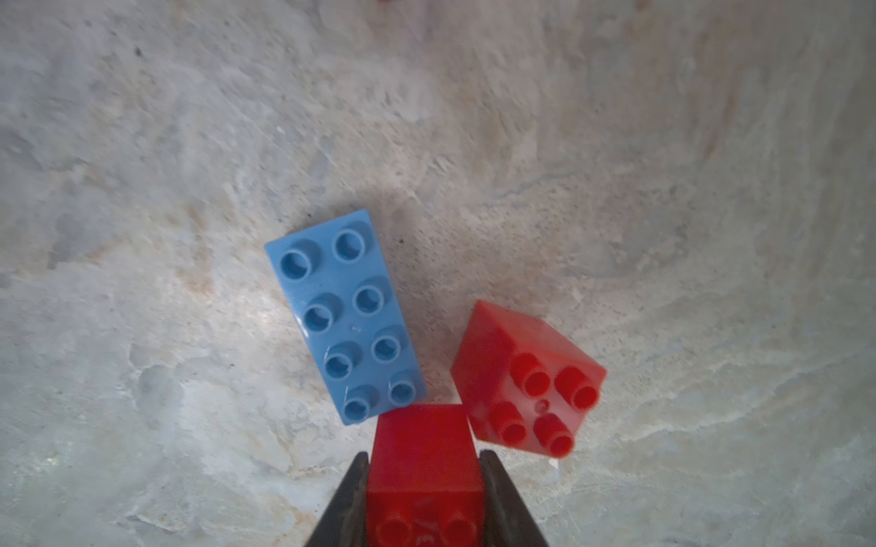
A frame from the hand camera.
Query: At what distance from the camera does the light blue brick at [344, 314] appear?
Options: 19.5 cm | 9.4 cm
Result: 9.4 cm
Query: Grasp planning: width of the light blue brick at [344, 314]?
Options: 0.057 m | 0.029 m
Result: 0.029 m
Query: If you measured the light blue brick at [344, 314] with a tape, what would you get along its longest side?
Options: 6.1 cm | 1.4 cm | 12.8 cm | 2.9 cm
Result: 6.1 cm
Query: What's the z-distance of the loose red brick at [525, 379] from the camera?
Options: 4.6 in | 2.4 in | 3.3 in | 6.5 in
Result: 3.3 in
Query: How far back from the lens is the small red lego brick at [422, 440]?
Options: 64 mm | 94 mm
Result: 94 mm
